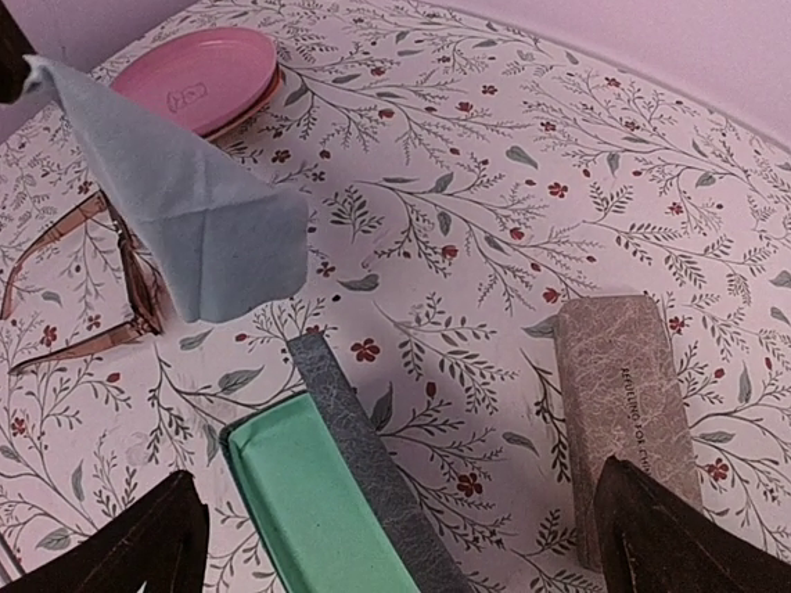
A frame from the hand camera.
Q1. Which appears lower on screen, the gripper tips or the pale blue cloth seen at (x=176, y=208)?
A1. the gripper tips

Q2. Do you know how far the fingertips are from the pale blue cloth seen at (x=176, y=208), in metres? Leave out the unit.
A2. 0.125

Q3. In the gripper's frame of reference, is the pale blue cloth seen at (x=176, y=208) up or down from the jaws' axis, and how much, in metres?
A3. up 0.036

